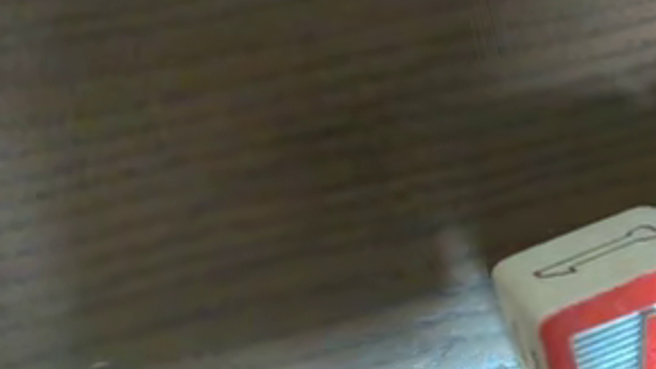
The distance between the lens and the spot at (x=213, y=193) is 11.6 centimeters.
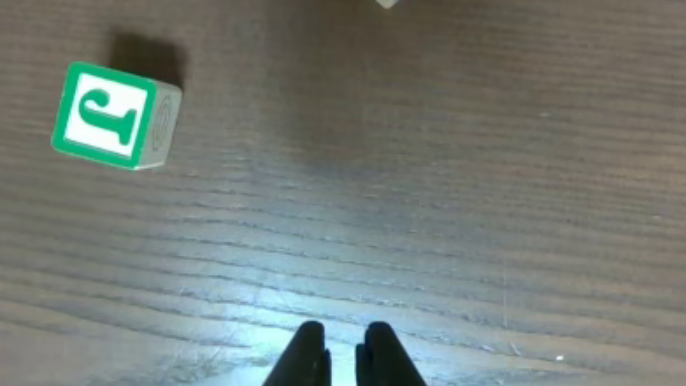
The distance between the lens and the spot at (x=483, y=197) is 21.7 centimeters.
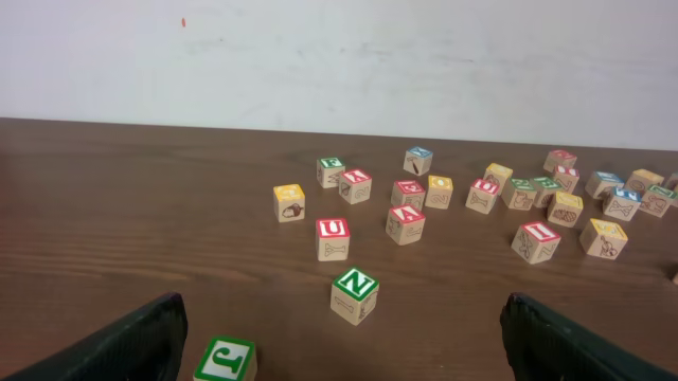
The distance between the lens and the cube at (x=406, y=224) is 35.8 centimeters.
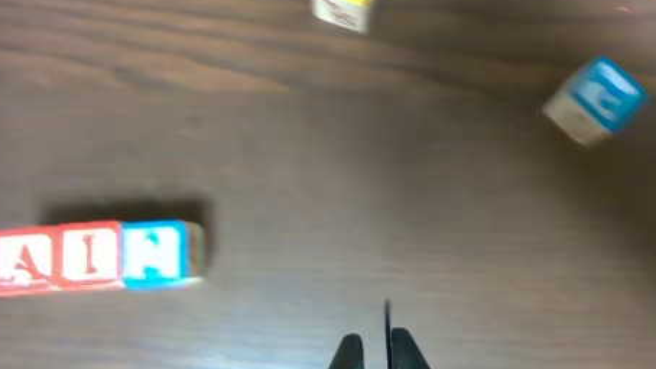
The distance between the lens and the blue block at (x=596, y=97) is 22.7 centimeters.
